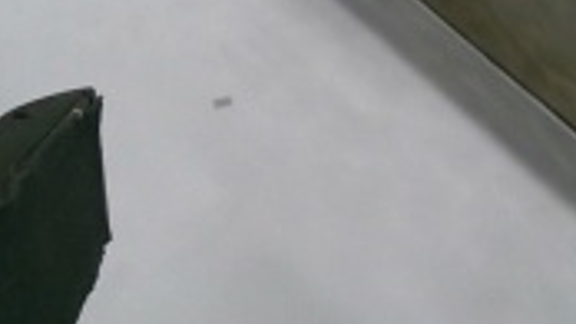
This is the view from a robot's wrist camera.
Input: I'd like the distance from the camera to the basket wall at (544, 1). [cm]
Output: 18.6 cm
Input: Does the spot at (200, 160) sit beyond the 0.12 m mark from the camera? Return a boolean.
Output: True
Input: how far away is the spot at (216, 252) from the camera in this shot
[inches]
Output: 8.2 in
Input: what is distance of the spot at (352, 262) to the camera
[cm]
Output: 20.5 cm
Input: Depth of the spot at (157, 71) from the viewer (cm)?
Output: 23.4 cm
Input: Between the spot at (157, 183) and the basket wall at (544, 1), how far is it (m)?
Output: 0.122 m
